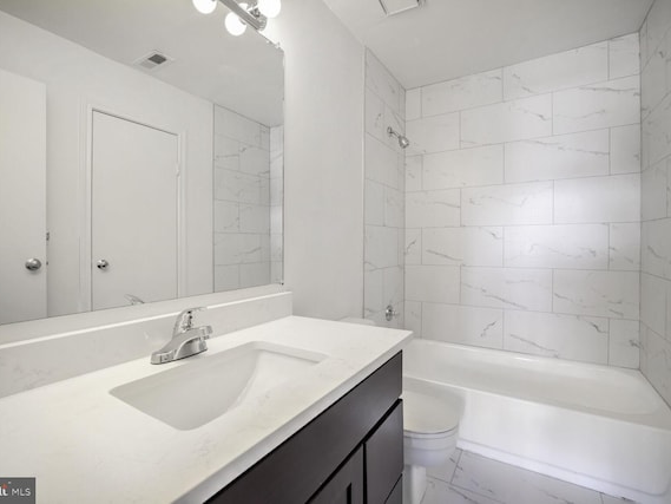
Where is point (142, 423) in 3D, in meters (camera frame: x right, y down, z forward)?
(-0.32, 0.28, 0.53)

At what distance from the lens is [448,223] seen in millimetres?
2573

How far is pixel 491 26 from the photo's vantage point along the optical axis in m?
1.92

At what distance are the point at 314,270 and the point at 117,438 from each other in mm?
1159

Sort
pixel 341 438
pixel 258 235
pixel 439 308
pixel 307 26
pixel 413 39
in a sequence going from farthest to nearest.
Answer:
1. pixel 439 308
2. pixel 413 39
3. pixel 307 26
4. pixel 258 235
5. pixel 341 438

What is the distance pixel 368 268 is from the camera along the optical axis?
7.07 ft

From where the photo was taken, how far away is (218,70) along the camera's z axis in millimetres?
1130

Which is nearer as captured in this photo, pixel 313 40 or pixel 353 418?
pixel 353 418

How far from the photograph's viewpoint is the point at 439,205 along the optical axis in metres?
2.61

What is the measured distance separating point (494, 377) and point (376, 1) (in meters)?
2.44

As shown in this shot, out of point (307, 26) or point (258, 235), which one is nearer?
point (258, 235)

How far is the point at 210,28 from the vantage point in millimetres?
1090

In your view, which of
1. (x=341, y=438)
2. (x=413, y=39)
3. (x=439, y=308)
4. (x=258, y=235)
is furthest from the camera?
(x=439, y=308)

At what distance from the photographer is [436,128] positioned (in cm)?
261

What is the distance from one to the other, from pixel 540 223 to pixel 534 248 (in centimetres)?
18

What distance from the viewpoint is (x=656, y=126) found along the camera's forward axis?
1.77 m

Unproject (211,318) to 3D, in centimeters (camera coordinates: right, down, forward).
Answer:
(-40, 21, 104)

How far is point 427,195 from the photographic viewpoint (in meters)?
2.66

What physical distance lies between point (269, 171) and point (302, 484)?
1096 mm

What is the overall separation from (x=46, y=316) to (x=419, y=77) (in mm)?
2682

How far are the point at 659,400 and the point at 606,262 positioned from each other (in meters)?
0.81

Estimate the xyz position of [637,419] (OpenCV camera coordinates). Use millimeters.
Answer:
(1368, 759, 1489)

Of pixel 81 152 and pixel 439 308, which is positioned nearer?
pixel 81 152
